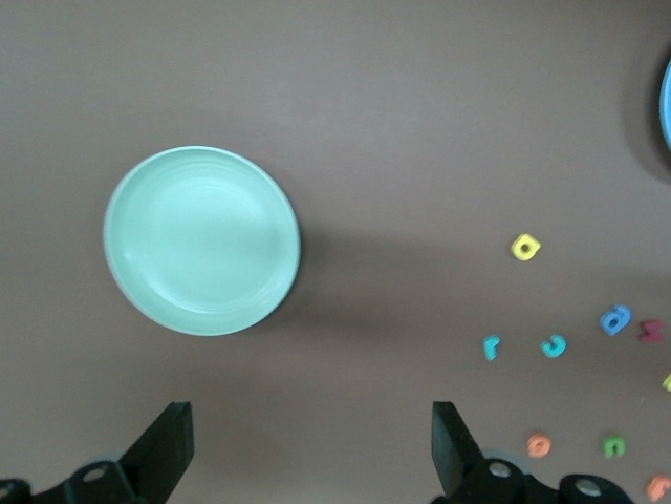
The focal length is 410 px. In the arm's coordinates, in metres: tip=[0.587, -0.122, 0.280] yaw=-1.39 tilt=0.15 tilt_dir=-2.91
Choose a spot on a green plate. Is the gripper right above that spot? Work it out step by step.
Green plate: pixel (201, 233)
Spot straight below the gripper: (326, 250)
Gap right in the picture ≈ -0.133 m
Gap up in the picture ≈ 0.023 m
Picture right, in the arm's axes = (cos(yaw), sin(yaw)) = (cos(-1.39), sin(-1.39)) = (0.180, -0.984)
Picture up, in the arm's axes = (-sin(yaw), cos(yaw)) = (0.984, 0.180)
Move = gap right × picture right + gap up × picture up = -0.133 × (0.180, -0.984) + 0.023 × (0.984, 0.180) = (-0.001, 0.135) m
Target = tip + move = (0.587, -0.122) + (-0.001, 0.135) = (0.586, 0.013) m
Length of the move = √((-0.001)² + 0.135²) = 0.135 m
Lined up (within 0.02 m)? 0.135 ≥ 0.02, so no
